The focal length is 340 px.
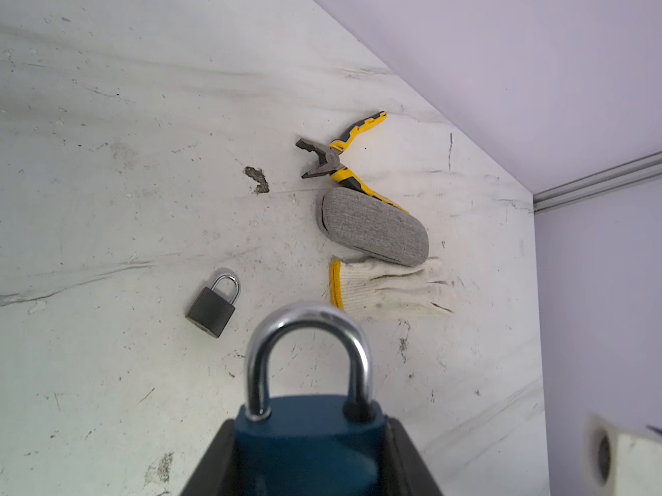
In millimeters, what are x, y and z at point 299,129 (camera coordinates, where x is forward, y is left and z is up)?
(397, 38, 129)

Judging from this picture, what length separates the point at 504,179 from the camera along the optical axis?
2.249ft

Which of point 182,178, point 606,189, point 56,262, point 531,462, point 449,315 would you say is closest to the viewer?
point 56,262

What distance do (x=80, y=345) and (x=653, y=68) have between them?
2.427ft

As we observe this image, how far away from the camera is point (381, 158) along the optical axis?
18.68 inches

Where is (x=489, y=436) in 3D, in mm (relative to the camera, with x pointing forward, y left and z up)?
(490, -218, -246)

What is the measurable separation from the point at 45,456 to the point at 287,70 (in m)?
0.399

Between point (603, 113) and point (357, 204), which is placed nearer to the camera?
point (357, 204)

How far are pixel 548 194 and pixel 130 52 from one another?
78.9cm

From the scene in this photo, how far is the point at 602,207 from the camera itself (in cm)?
68.8

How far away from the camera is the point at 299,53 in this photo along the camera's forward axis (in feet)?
1.385

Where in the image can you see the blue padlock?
[309, 473]

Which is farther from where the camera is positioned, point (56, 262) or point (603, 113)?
point (603, 113)

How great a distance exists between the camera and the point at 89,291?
0.243 meters

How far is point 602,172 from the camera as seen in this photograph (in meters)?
0.687

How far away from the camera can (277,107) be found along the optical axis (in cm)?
38.5

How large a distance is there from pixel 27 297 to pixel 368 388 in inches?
10.03

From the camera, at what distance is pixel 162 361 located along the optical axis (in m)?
0.263
